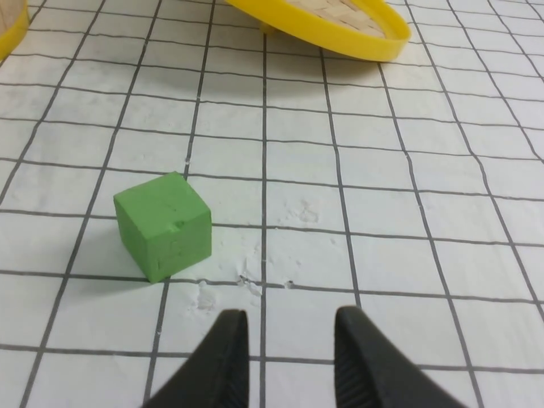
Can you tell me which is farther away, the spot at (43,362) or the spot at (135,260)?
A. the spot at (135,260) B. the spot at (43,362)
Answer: A
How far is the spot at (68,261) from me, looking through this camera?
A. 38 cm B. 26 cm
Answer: B
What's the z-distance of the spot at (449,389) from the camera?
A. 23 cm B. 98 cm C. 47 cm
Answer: A
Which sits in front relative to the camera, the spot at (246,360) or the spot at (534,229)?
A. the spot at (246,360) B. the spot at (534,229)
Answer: A
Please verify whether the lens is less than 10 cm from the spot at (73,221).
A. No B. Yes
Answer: A
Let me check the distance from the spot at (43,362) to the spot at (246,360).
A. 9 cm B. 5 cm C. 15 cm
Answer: C
